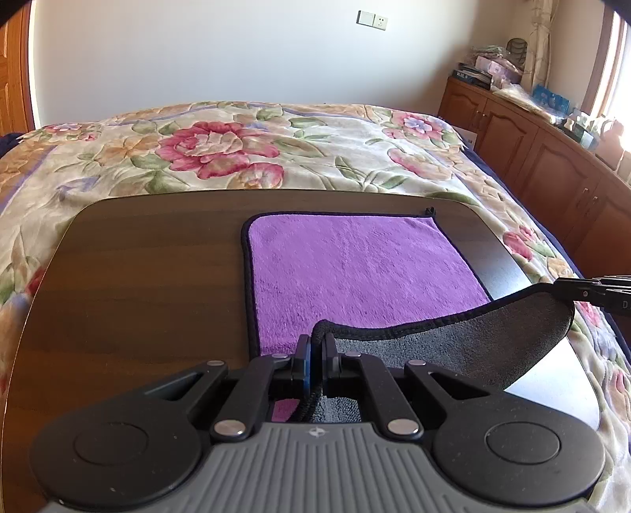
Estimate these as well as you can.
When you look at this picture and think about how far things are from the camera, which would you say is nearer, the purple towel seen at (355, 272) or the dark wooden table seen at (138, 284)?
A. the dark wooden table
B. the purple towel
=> A
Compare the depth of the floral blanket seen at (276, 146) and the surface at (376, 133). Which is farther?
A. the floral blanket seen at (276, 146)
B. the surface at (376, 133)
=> B
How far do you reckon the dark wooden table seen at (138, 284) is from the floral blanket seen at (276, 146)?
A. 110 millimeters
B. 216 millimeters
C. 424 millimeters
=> C
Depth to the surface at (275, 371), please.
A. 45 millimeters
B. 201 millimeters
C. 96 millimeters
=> C
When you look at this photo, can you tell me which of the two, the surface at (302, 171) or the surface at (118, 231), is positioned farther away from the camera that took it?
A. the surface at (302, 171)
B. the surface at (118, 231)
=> A
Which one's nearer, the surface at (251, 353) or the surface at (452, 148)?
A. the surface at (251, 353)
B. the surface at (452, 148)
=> A
